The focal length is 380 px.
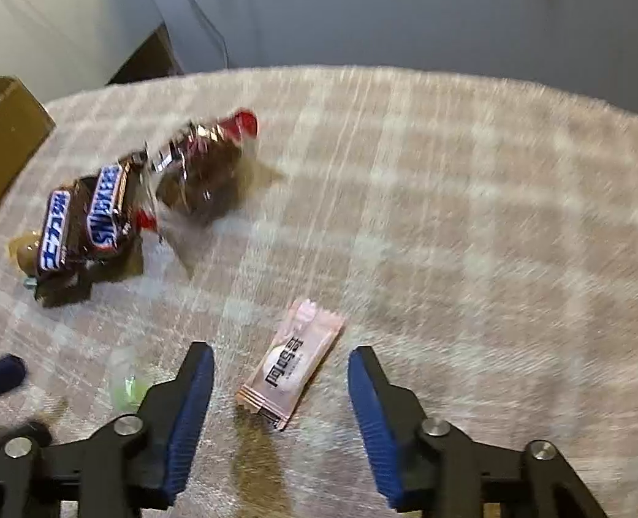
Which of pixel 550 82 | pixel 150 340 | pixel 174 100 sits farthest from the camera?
pixel 550 82

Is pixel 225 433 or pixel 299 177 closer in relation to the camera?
pixel 225 433

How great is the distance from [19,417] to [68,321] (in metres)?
0.066

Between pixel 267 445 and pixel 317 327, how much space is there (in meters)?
0.050

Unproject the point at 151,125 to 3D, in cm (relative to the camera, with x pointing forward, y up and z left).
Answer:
(23.0, 9.3, 11.4)

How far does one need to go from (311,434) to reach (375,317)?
5.1cm

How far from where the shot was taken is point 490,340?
132mm

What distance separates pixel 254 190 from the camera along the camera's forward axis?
0.607 feet

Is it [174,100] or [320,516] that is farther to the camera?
[174,100]

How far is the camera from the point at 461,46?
1.730 ft

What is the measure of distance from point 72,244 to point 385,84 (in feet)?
0.657

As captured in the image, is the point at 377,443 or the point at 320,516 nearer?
the point at 377,443

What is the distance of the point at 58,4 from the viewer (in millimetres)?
383

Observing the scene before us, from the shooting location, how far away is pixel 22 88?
22.2 centimetres

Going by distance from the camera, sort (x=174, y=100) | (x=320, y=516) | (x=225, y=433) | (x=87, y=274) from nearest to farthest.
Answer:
(x=320, y=516), (x=225, y=433), (x=87, y=274), (x=174, y=100)

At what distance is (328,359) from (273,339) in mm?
24

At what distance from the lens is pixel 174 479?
2.58 inches

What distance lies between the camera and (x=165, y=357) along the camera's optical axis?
152 millimetres

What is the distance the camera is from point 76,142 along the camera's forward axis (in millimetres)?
244

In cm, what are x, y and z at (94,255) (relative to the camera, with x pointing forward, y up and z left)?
(17.2, 0.2, 11.7)

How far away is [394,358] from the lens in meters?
0.137

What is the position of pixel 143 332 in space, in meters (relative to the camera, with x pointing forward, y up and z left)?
(0.159, -0.035, 0.081)

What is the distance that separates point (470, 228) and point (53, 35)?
0.626 metres
